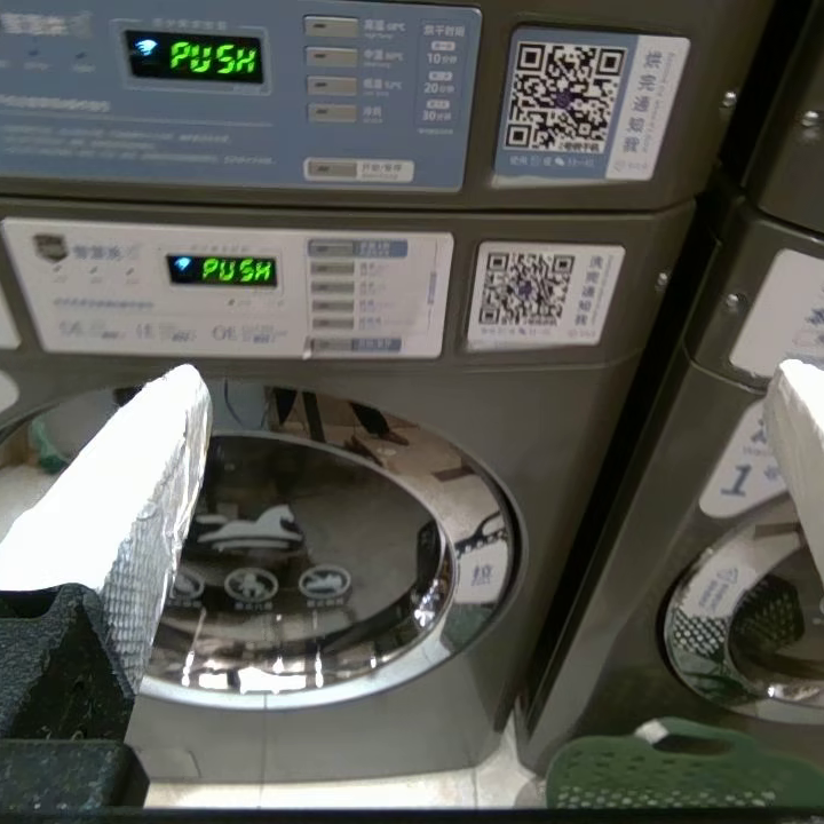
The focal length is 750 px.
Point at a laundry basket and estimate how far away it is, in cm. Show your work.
Pixel: (689, 771)
Opposite edges: (551, 762), (808, 762)
Size in pixels = 808 - 551 = 257 px
Actual size: about 33.4 cm
Distance = focal length * actual size / size in pixels = 750 * 33.4 / 257 = 97.5 cm
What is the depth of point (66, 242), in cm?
47.4
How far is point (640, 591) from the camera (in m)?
0.811
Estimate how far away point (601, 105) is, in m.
0.440
